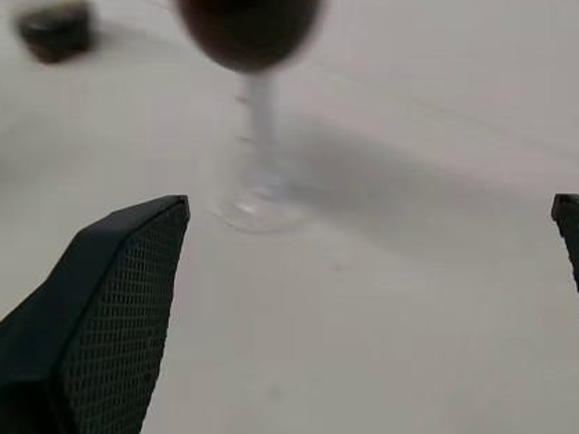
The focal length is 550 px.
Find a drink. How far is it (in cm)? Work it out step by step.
Position in the image: (54, 32)
Edge pixels: (24, 40), (90, 26)
Span in the image = sqrt((90 - 24)^2 + (40 - 26)^2) = 67 px
Actual span ≈ 5.1 cm
Depth = focal length * actual span / span in the image = 550 * 5.1 / 67 = 41.9 cm
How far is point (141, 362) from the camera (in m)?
0.08
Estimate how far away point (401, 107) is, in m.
0.38
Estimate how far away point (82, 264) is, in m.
0.07
